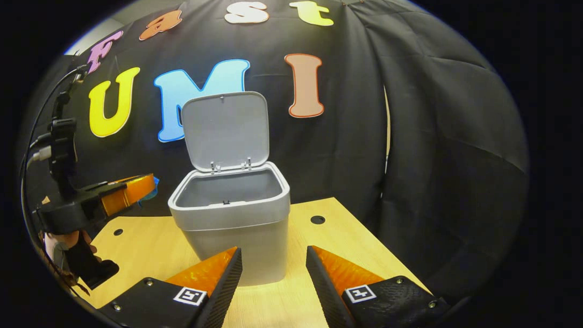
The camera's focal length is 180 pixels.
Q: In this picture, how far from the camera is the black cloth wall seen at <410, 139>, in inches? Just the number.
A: 22
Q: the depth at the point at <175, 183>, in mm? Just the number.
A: 532
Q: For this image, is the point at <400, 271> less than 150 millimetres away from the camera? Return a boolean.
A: false
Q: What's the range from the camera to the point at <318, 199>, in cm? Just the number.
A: 76
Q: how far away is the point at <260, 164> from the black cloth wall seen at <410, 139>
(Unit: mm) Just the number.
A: 577
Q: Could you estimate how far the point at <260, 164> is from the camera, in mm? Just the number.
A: 398
